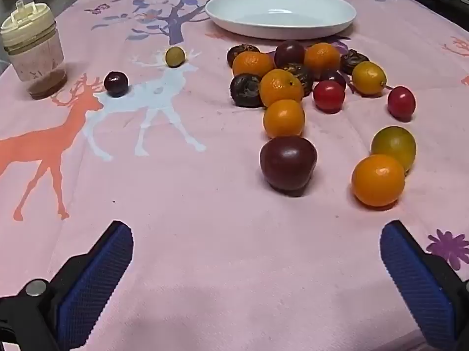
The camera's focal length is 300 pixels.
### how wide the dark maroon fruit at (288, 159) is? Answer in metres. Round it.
Roughly 0.04 m

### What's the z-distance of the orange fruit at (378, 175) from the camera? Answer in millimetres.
Roughly 191 mm

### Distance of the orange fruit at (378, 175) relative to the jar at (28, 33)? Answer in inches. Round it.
Roughly 16 in

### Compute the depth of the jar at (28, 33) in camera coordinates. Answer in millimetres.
Roughly 283 mm

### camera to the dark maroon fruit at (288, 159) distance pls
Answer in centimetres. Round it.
Roughly 21 cm

